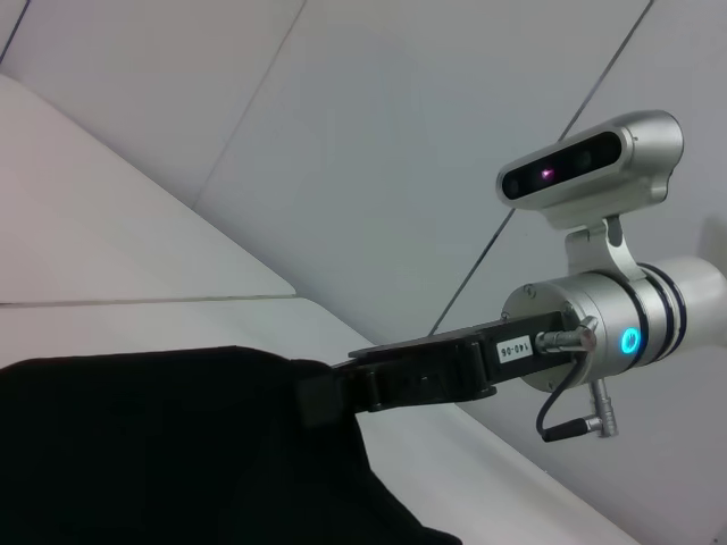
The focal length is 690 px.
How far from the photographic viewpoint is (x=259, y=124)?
0.941 m

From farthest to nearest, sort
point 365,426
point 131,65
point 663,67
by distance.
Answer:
1. point 131,65
2. point 663,67
3. point 365,426

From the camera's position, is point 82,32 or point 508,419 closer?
point 508,419

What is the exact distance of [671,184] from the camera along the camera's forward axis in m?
0.788

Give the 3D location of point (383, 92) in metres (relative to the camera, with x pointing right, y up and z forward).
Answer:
(0.035, 0.236, 0.886)

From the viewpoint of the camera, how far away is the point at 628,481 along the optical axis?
796 millimetres

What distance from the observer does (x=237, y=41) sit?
94.7cm

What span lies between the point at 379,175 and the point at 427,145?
0.071 m

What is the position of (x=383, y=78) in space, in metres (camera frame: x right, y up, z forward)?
(0.035, 0.253, 0.886)

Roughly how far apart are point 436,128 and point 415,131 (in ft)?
0.090

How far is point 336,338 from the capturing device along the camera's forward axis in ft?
2.635

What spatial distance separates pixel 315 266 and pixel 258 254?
3.33 inches

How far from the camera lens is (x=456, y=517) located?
55.3 centimetres

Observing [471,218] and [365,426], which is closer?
[365,426]

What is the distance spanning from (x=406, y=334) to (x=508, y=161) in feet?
0.816

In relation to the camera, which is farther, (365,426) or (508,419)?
(508,419)

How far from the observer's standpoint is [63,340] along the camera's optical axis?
46.0 centimetres

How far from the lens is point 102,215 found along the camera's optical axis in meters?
0.729

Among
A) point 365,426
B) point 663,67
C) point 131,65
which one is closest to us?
point 365,426

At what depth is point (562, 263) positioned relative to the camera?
2.698 ft

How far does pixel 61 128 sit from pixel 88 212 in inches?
12.14

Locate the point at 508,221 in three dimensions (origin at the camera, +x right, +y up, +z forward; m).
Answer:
(0.185, 0.067, 0.842)

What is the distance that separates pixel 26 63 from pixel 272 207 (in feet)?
1.511
